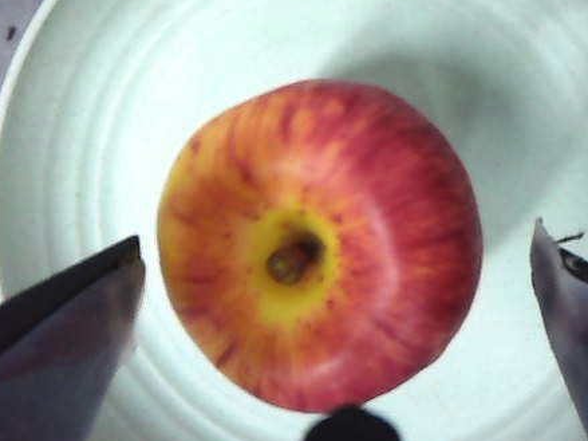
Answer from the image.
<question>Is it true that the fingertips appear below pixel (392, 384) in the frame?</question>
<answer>no</answer>
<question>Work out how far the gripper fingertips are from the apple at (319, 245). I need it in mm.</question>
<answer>~9 mm</answer>
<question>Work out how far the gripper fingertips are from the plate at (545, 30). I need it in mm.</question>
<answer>~90 mm</answer>
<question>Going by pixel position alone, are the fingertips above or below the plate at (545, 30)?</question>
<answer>below</answer>
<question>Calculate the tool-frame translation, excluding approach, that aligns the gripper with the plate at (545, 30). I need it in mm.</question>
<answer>59 mm right and 38 mm up</answer>
